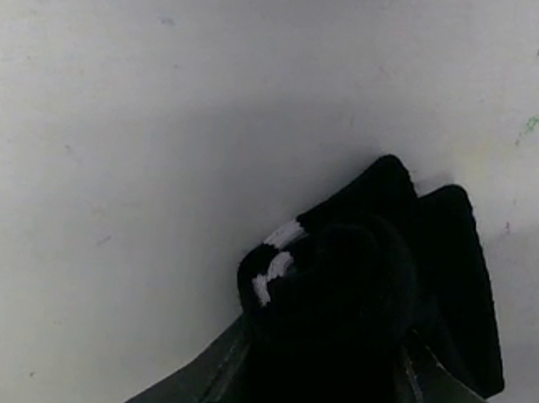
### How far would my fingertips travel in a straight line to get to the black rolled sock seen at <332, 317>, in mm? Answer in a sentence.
The gap between the jaw tips and the black rolled sock seen at <332, 317> is about 22 mm.

